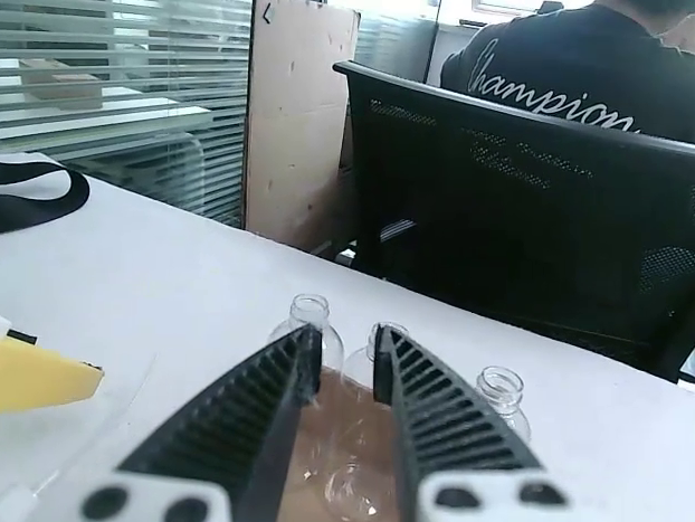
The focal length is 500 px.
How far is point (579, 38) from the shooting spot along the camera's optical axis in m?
0.815

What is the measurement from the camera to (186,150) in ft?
3.782

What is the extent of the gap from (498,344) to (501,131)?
0.710 feet

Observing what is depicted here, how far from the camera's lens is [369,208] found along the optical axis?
71.0 cm

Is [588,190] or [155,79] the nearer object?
[588,190]

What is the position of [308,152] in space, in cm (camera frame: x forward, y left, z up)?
(140.9, 10.8, 30.3)

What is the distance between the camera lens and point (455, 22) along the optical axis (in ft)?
6.930

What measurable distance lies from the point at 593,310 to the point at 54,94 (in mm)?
878

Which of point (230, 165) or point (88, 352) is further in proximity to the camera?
point (230, 165)

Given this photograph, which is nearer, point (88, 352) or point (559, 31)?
point (88, 352)

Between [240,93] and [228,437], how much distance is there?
1.202 metres

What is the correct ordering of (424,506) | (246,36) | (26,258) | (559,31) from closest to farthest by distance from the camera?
(424,506) → (26,258) → (559,31) → (246,36)

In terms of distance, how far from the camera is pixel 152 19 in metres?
0.940

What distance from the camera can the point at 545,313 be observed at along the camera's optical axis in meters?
0.649

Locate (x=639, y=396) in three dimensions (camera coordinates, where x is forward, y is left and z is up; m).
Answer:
(0.406, -0.237, -0.110)

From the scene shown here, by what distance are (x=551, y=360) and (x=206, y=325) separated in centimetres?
29.4

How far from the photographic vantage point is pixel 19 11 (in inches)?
29.27

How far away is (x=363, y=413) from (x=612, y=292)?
17.99 inches

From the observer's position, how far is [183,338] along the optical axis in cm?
39.4

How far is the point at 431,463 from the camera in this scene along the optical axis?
8.5 centimetres

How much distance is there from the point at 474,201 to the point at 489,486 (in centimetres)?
54.5

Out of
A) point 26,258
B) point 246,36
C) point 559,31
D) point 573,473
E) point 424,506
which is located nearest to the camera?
point 424,506

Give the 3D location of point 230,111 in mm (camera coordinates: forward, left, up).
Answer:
(1183, 272, 350)
